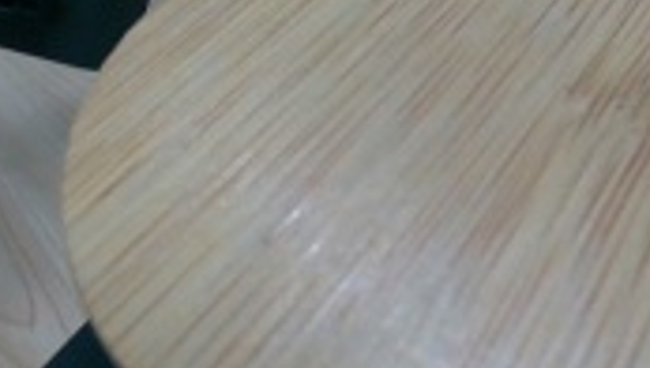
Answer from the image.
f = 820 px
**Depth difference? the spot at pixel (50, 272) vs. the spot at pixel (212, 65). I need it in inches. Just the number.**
7.6

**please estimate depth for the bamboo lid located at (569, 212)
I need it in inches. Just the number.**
2.3

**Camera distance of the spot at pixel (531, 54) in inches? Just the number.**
2.9

